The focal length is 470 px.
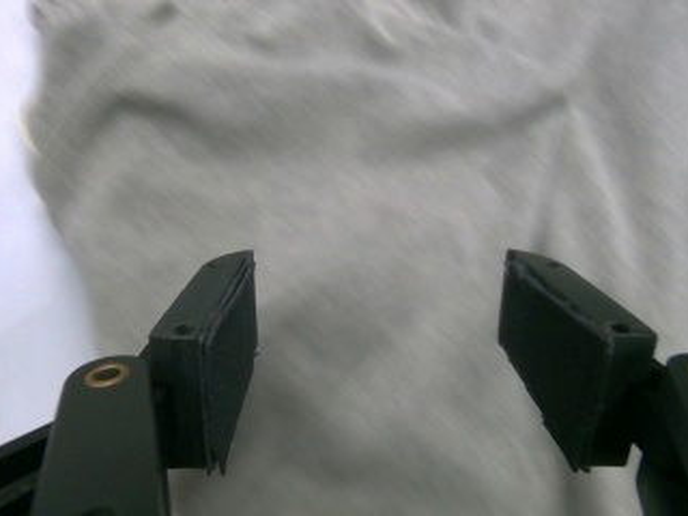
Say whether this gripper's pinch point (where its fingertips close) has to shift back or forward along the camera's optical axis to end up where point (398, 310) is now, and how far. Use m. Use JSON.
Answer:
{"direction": "forward", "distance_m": 0.050}

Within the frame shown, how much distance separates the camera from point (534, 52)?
0.234 metres

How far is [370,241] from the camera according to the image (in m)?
0.173

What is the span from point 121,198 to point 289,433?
10.0cm

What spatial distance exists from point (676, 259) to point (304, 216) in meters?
0.154

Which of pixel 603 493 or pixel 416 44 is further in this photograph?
pixel 416 44

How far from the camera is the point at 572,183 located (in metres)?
0.202

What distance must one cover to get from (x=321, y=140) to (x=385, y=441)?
0.115 meters

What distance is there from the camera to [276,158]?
0.182 metres

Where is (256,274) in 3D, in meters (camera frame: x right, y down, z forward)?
(-0.030, 0.006, 0.161)

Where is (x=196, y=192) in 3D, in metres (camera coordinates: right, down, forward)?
(-0.054, -0.024, 0.170)

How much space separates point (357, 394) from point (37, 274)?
110 mm

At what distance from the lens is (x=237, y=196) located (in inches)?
6.76

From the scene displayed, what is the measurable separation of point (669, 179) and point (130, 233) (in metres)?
0.229

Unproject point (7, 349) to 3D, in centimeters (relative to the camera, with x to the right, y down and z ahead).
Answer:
(-10.1, 2.8, 13.7)

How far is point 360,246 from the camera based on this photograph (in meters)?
0.172

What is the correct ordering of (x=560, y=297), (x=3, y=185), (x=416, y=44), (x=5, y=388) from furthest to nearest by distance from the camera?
(x=416, y=44), (x=3, y=185), (x=5, y=388), (x=560, y=297)

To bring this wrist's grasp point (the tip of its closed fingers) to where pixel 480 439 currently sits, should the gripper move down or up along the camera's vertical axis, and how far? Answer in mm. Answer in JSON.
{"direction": "down", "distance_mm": 51}

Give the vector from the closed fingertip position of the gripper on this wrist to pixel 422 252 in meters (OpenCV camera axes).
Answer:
(0.023, -0.010, 0.062)

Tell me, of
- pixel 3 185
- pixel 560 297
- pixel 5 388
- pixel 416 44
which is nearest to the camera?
pixel 560 297

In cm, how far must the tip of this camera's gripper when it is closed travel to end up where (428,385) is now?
5.8

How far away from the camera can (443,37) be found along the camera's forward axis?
227 millimetres

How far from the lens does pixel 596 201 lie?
20.0cm

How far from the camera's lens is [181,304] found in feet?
0.256

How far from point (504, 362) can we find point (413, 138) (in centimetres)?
9.7

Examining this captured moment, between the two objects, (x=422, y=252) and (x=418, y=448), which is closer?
(x=418, y=448)

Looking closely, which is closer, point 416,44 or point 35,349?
point 35,349
